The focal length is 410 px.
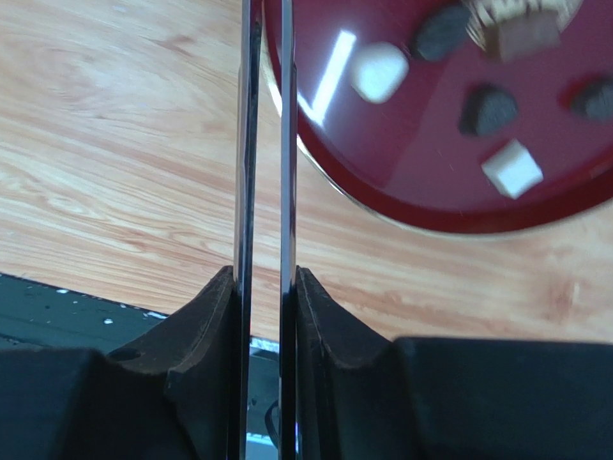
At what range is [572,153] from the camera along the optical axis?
30.1 centimetres

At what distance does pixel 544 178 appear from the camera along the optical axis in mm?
308

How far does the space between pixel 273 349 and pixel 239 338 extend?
251mm

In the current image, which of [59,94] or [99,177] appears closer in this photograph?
[59,94]

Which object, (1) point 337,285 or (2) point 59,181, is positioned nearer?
(2) point 59,181

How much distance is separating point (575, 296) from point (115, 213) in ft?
1.229

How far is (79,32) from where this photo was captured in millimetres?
228

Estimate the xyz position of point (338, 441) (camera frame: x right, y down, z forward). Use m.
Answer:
(0.004, 0.030, 0.058)

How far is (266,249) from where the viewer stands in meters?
0.312

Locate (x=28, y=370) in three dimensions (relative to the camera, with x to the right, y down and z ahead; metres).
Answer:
(-0.022, 0.011, 0.031)

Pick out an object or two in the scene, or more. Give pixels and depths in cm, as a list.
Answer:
- dark red plate [436,182]: 29.9 cm
- chocolate [489,108]: 25.9 cm

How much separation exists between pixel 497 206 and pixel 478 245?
3.5 cm

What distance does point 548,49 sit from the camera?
10.46 inches

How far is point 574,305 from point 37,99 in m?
0.438

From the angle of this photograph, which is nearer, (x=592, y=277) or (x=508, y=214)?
(x=508, y=214)

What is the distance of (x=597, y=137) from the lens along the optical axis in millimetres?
298

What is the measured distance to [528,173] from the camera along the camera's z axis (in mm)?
284

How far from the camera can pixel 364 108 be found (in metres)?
0.267
